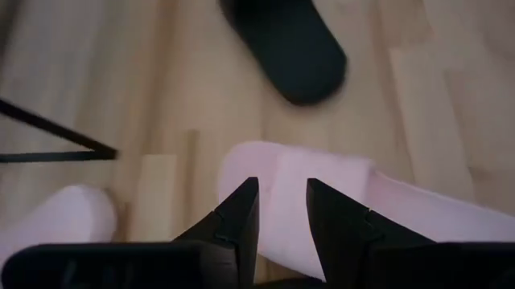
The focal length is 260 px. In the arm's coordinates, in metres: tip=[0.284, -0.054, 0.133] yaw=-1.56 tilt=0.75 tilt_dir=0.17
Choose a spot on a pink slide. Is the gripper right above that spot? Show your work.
Pink slide: at (291, 197)
Going straight down, the gripper lands at: (292, 219)
Gap right in the image ~ 0.000 m
Gap up in the image ~ 0.017 m
Image right, in the arm's axes = (cos(yaw), sin(yaw)) = (cos(-1.56), sin(-1.56)) = (0.011, -1.000)
Image up, in the arm's axes = (-sin(yaw), cos(yaw)) = (1.000, 0.011)
Move = gap right * image right + gap up * image up = 0.000 * (0.011, -1.000) + 0.017 * (1.000, 0.011) = (0.017, 0.000) m
Goal = tip + move = (0.284, -0.054) + (0.017, 0.000) = (0.301, -0.054) m
Distance to move = sqrt(0.017**2 + 0.000**2) = 0.017 m
Lined up (within 0.02 m)? 0.017 < 0.02, so yes
